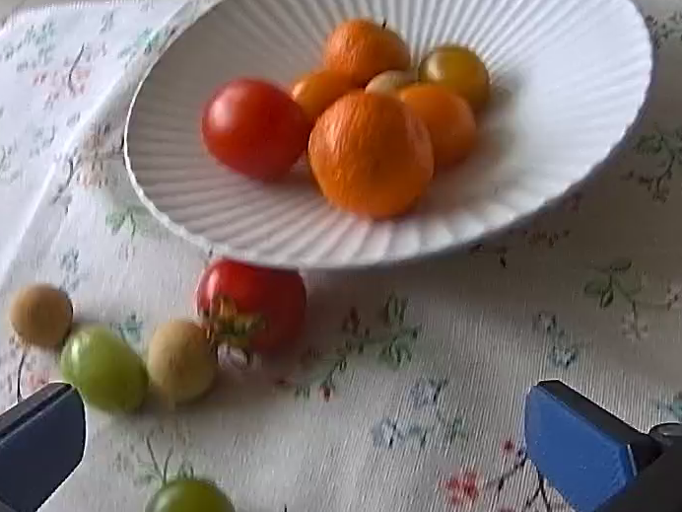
Which way, left or right in the camera view, would the red tomato @ <254, 302> need to slide to close the horizontal gap with the green fruit @ <104, 366>?
Left
Which direction, right or left, is a sideways-moving arm going if it passes over the green fruit @ <104, 366> before the red tomato @ <254, 302>?
Right
